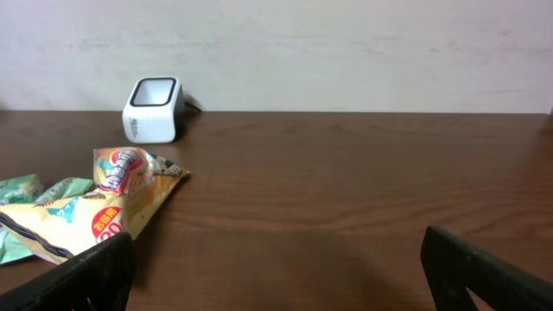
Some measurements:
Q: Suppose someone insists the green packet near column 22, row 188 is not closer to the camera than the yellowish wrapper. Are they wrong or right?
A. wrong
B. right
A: B
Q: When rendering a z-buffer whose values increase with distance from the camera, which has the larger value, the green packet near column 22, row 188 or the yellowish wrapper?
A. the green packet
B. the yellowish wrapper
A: A
